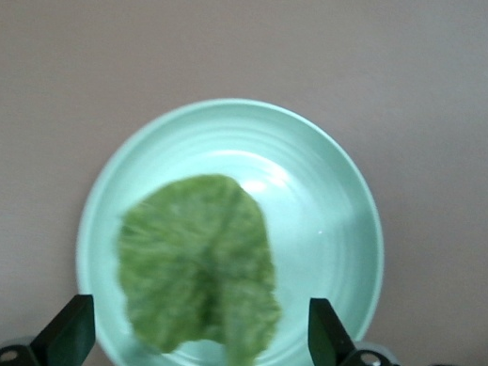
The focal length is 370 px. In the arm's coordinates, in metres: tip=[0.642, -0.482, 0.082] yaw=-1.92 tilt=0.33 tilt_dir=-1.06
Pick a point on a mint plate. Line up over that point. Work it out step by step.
Mint plate: at (339, 229)
Spot straight below the gripper: (186, 293)
Gap right in the image ≈ 0.117 m
Gap up in the image ≈ 0.038 m
Image right, in the arm's axes = (cos(yaw), sin(yaw)) = (cos(-1.92), sin(-1.92)) = (-0.342, -0.940)
Image up, in the arm's axes = (-sin(yaw), cos(yaw)) = (0.940, -0.342)
Move = gap right × image right + gap up × image up = 0.117 × (-0.342, -0.940) + 0.038 × (0.940, -0.342) = (-0.004, -0.123) m
New position = tip + move = (0.642, -0.482) + (-0.004, -0.123) = (0.638, -0.605) m
Distance to move = √((-0.004)² + (-0.123)²) = 0.123 m
Lined up before the move (within 0.02 m)? 0.123 ≥ 0.02, so no
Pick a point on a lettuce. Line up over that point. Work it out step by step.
Lettuce: at (197, 263)
Spot straight below the gripper: (186, 293)
Gap right in the image ≈ 0.007 m
Gap up in the image ≈ 0.018 m
Image right, in the arm's axes = (cos(yaw), sin(yaw)) = (cos(-1.92), sin(-1.92)) = (-0.342, -0.940)
Image up, in the arm's axes = (-sin(yaw), cos(yaw)) = (0.940, -0.342)
Move = gap right × image right + gap up × image up = 0.007 × (-0.342, -0.940) + 0.018 × (0.940, -0.342) = (0.015, -0.013) m
New position = tip + move = (0.642, -0.482) + (0.015, -0.013) = (0.657, -0.495) m
Distance to move = √(0.015² + (-0.013)²) = 0.01985 m
Lined up before the move (within 0.02 m)? 0.01985 < 0.02, so yes
